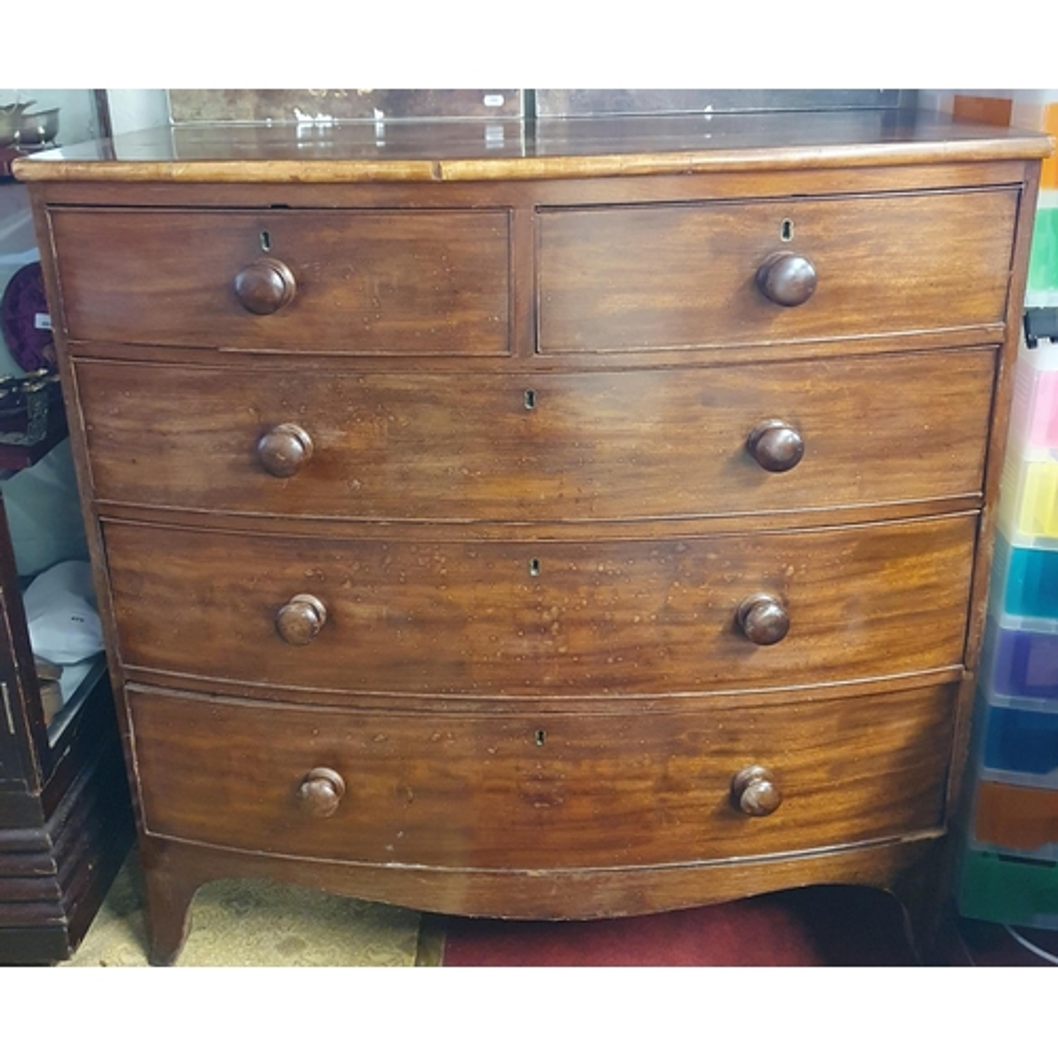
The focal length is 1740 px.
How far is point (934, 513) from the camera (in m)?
1.962
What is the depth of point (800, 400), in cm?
189.1
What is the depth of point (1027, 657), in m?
2.144
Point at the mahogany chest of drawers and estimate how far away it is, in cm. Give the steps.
Location: (544, 502)
Endpoints: (87, 502), (993, 494)
Size in pixels = √((993 - 87)² + (502 - 494)²) = 906 px
Actual size ≈ 100.8 cm
Depth = focal length × actual size / size in pixels = 1740 × 100.8 / 906 = 193.6 cm
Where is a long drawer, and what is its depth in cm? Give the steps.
Location: (540, 439)
Endpoints: (89, 445), (984, 432)
Size in pixels = √((984 - 89)² + (445 - 432)²) = 895 px
Actual size ≈ 98.2 cm
Depth = focal length × actual size / size in pixels = 1740 × 98.2 / 895 = 190.9 cm
